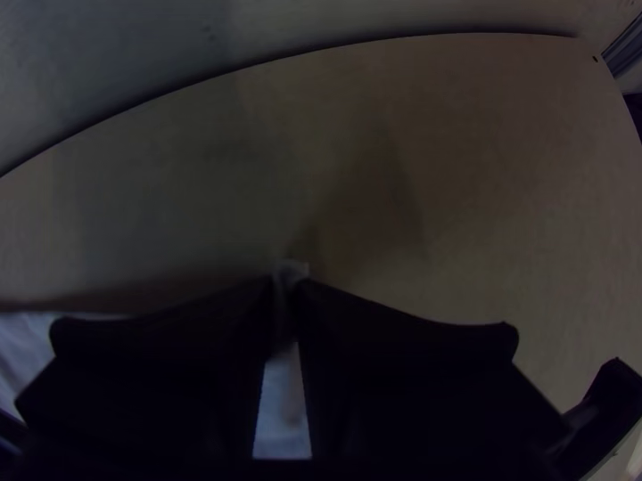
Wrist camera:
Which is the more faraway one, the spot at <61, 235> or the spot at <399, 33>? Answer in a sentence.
In this photo, of the spot at <61, 235> and the spot at <399, 33>, the more distant one is the spot at <399, 33>.
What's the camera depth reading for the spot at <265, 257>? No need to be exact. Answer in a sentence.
Seen from the camera, the spot at <265, 257> lies at a depth of 117mm.
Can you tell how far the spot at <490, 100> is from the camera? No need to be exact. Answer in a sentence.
The z-distance from the camera to the spot at <490, 100> is 127mm.
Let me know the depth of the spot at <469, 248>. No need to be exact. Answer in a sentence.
Relative to the camera, the spot at <469, 248> sits at a depth of 121mm.
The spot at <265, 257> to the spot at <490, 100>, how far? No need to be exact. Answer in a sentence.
The distance from the spot at <265, 257> to the spot at <490, 100> is 133mm.
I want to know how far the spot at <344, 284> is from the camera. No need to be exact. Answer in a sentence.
Along the camera's viewing axis, the spot at <344, 284> is 118mm out.
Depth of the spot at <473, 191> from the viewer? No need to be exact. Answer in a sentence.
In camera coordinates, the spot at <473, 191> has a depth of 123mm.
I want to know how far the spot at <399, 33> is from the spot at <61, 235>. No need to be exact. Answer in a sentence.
The distance from the spot at <399, 33> to the spot at <61, 235> is 207mm.
